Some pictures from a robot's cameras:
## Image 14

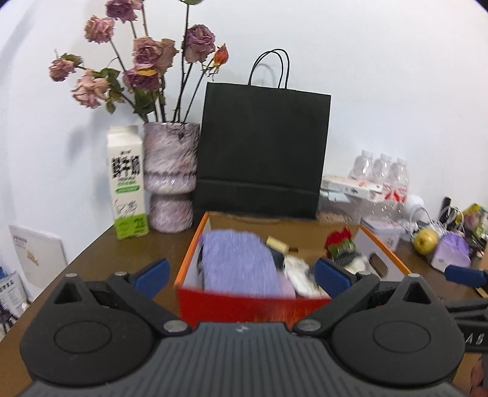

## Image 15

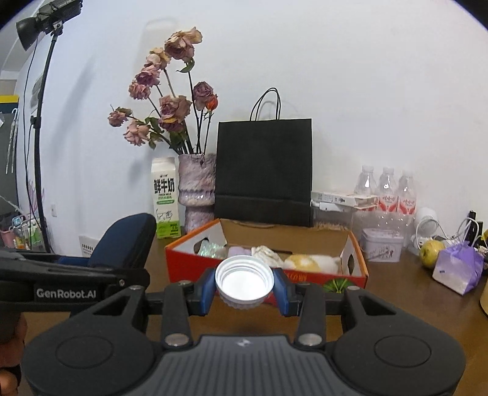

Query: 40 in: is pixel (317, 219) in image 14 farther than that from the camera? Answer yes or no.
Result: no
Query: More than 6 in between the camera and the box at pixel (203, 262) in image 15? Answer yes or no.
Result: yes
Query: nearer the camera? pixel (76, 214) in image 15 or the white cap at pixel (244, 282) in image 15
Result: The white cap at pixel (244, 282) in image 15 is in front.
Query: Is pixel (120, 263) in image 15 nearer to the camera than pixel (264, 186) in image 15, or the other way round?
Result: That's pixel (120, 263) in image 15.
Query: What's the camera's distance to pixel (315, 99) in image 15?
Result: It's roughly 22 in from the lens.
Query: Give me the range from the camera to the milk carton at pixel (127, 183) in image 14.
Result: The camera is 16 in from the milk carton at pixel (127, 183) in image 14.
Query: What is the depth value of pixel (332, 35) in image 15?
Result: 19 in from the camera.
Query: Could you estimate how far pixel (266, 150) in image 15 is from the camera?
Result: 21 in, roughly.
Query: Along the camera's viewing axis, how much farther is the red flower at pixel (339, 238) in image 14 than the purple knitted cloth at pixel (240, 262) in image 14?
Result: Estimated 2 in.
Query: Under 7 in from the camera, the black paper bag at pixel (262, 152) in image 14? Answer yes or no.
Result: no
